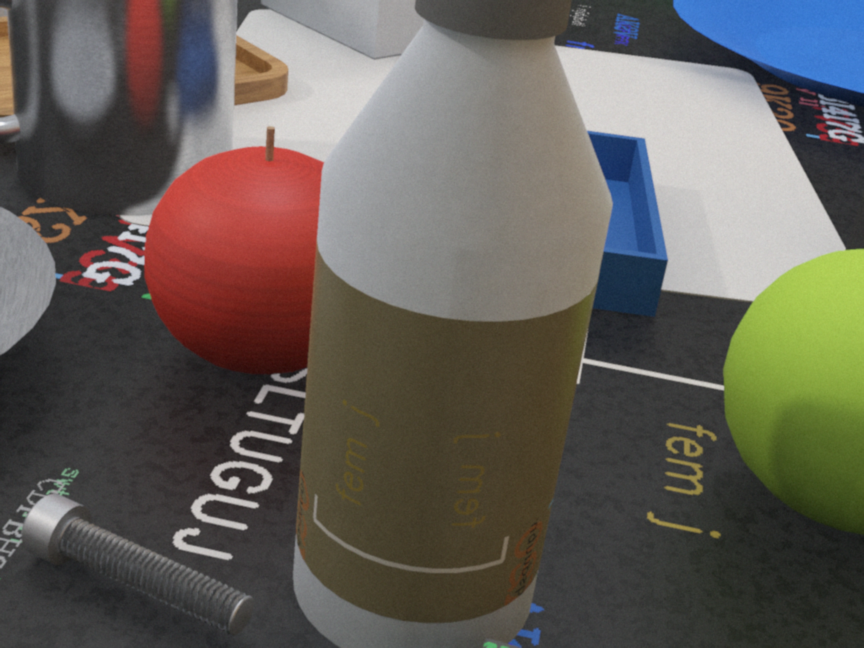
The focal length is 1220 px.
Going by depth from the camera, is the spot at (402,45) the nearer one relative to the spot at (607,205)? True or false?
False
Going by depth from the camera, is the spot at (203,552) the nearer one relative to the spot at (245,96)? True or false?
True
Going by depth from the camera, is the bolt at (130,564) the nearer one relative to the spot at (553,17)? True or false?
False
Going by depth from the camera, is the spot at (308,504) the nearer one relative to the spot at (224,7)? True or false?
True
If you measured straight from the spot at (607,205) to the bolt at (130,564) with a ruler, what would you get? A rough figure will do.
Approx. 14 cm
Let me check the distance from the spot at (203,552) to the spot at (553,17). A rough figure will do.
Approx. 16 cm
